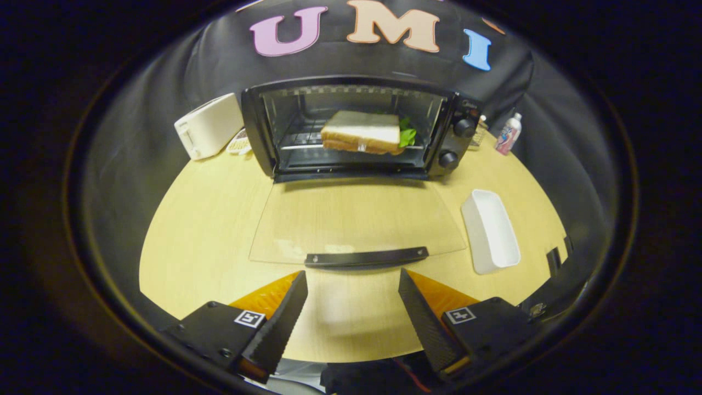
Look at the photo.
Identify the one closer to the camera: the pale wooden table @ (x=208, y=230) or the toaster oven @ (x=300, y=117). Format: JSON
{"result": "pale wooden table"}

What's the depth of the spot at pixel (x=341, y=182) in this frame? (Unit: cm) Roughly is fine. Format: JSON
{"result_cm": 32}

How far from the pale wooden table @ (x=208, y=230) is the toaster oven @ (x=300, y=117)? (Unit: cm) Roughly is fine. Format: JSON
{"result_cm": 35}

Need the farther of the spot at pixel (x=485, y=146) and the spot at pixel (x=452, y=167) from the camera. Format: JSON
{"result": "spot at pixel (x=485, y=146)"}

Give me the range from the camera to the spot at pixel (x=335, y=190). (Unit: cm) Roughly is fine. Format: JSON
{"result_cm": 30}

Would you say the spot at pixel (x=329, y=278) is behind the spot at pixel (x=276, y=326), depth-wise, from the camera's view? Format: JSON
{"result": true}

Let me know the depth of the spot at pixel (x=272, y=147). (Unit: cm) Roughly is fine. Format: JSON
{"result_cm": 24}

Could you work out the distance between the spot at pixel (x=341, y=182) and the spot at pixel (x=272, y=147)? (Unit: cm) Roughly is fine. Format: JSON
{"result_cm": 14}

